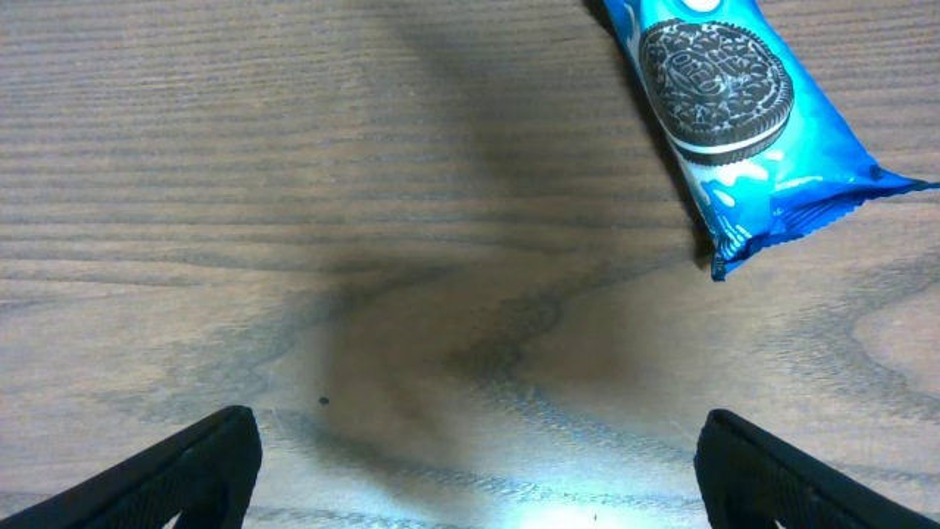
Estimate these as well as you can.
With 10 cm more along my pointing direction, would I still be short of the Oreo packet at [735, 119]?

no

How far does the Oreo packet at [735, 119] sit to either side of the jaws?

0.071 m to the right

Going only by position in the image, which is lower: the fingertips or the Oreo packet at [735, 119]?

the fingertips

